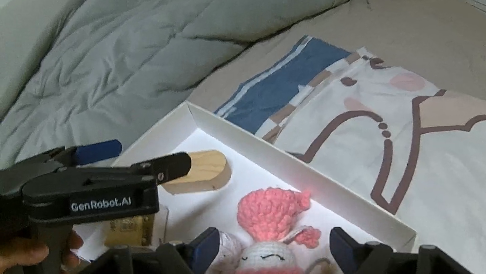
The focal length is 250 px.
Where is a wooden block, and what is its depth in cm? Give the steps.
Location: (207, 167)
Endpoints: (194, 151), (198, 192)
Span in pixels = √((198 − 194)² + (192 − 151)²) = 41 px
Physical span ≈ 4.8 cm
Depth = focal length × physical span / span in pixels = 250 × 4.8 / 41 = 29.3 cm
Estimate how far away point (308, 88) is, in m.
0.34
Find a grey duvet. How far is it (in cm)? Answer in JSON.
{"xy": [152, 18], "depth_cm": 35.5}
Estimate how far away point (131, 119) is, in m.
0.34
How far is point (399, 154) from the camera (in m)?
0.28
